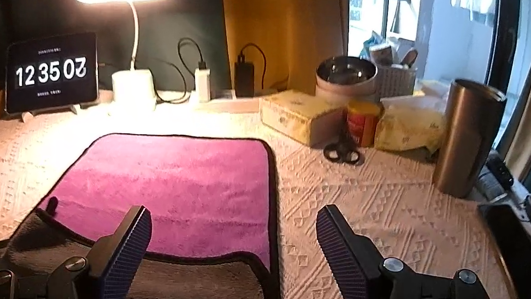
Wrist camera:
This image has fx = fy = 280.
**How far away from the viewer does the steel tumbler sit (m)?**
The steel tumbler sits about 0.266m away.

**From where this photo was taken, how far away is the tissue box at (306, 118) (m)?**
Roughly 0.423m from the viewpoint.

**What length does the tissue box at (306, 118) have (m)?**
0.149m.

